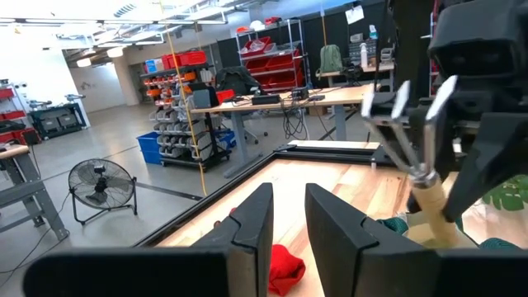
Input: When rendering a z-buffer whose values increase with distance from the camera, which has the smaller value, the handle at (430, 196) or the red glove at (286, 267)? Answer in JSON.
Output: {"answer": "the handle"}
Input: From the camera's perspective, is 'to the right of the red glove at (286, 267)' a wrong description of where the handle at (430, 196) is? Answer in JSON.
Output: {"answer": "no"}
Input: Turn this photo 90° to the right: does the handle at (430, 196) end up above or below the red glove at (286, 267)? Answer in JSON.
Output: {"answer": "below"}
